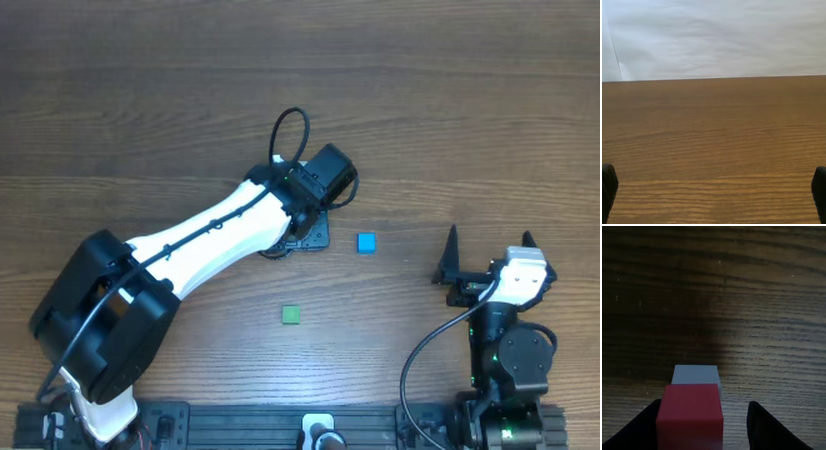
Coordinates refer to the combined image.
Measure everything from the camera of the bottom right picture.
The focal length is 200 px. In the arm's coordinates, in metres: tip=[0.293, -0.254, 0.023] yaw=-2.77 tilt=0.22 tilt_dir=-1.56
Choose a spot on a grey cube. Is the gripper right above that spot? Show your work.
Grey cube: pixel (695, 375)
Spot straight below the gripper: (701, 380)
Error right in the picture ≈ -0.004 m
Error up in the picture ≈ 0.011 m
Picture right, in the arm's axes = (cos(yaw), sin(yaw)) = (cos(-2.77), sin(-2.77)) = (-0.932, -0.363)
Picture up, in the arm's axes = (-sin(yaw), cos(yaw)) = (0.363, -0.932)
Move = error right × picture right + error up × picture up = -0.004 × (-0.932, -0.363) + 0.011 × (0.363, -0.932) = (0.008, -0.009) m
Target = tip + move = (0.293, -0.254) + (0.008, -0.009) = (0.301, -0.263) m
Distance to move = √(0.008² + (-0.009)²) = 0.012 m
Lined up (within 0.02 m)? 0.012 < 0.02, so yes
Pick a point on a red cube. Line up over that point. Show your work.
Red cube: pixel (689, 416)
Spot straight below the gripper: (701, 380)
Error right in the picture ≈ -0.007 m
Error up in the picture ≈ 0.013 m (measured in the arm's xy plane; from this camera angle, the point appears below the landing spot)
Picture right, in the arm's axes = (cos(yaw), sin(yaw)) = (cos(-2.77), sin(-2.77)) = (-0.932, -0.363)
Picture up, in the arm's axes = (-sin(yaw), cos(yaw)) = (0.363, -0.932)
Move = error right × picture right + error up × picture up = -0.007 × (-0.932, -0.363) + 0.013 × (0.363, -0.932) = (0.011, -0.010) m
Target = tip + move = (0.293, -0.254) + (0.011, -0.010) = (0.304, -0.264) m
Distance to move = √(0.011² + (-0.010)²) = 0.015 m
Lined up before the move (within 0.02 m)? 0.015 < 0.02, so yes
